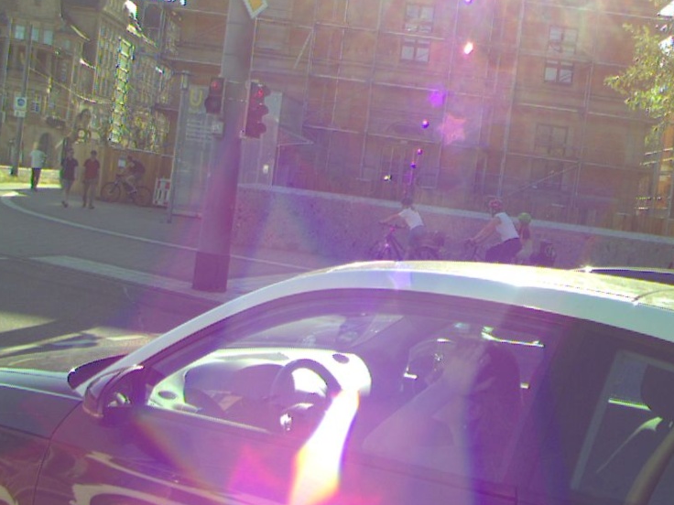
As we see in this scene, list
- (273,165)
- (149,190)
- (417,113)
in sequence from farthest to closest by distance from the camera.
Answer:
(417,113), (149,190), (273,165)

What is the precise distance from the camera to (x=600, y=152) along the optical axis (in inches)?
1472

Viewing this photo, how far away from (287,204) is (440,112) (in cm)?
1716

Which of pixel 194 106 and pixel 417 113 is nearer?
pixel 194 106

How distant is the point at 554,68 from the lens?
42.5 metres

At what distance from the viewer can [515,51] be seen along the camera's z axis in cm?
3584

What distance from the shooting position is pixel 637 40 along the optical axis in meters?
9.92

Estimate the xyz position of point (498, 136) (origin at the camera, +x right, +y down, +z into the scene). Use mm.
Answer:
(6889, -4721, 37699)

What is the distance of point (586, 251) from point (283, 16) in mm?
22135

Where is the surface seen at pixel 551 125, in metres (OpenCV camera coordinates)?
(9.11, -5.16, 37.50)

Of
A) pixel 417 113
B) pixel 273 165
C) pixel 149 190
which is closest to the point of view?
pixel 273 165

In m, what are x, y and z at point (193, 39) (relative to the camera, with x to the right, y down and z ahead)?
(-5.97, -8.64, 38.27)

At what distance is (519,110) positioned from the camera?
3749 centimetres

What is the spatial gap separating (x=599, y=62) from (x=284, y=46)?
516 inches

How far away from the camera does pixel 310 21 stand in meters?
38.0

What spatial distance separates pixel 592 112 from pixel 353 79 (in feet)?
32.4

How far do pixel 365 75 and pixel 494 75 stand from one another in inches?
215

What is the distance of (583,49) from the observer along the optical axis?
36942 mm

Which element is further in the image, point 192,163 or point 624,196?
point 624,196

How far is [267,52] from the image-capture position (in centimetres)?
3802

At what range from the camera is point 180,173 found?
29801mm

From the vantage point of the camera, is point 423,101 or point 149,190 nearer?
point 149,190

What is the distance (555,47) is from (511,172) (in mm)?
5378
